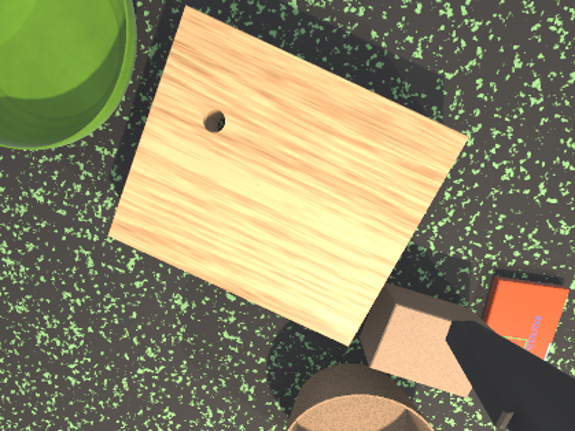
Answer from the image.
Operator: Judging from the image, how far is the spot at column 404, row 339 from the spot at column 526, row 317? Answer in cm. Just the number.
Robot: 10
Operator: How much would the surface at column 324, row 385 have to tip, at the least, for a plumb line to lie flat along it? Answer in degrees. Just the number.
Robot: 11
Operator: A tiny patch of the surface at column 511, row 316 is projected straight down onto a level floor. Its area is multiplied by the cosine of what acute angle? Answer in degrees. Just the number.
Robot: 0
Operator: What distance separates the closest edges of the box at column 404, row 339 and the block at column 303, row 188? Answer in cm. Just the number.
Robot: 1
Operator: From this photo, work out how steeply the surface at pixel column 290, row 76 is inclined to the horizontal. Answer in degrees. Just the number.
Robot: 0
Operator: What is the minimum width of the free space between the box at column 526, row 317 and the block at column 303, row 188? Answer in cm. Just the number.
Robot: 8
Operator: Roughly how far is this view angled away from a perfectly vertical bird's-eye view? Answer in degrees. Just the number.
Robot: 9
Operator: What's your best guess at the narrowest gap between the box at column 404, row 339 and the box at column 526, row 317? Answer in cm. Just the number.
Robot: 1
